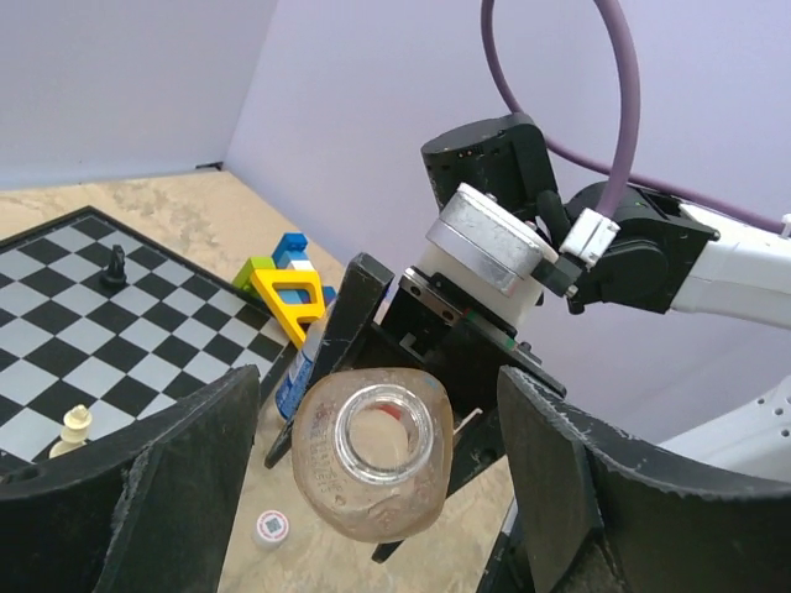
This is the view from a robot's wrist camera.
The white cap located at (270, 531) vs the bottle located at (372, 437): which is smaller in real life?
The white cap
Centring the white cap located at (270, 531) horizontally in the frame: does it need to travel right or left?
Right
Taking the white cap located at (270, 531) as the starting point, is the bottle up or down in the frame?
Up
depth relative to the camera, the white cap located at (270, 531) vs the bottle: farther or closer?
Farther
